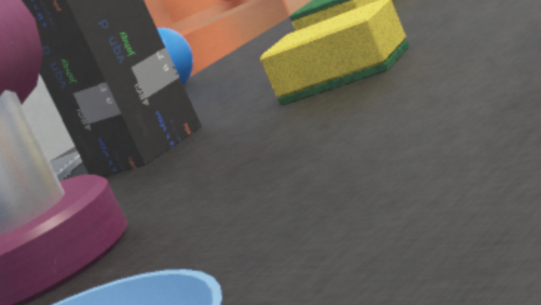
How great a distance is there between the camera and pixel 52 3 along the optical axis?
76.2cm

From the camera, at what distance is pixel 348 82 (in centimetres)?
74.9

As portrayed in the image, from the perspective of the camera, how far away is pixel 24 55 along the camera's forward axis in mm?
606

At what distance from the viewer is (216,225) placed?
0.55 m

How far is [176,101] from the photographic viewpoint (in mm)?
816

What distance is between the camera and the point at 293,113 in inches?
28.97

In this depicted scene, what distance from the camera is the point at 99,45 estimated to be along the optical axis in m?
0.77

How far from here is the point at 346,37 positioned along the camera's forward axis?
737 millimetres
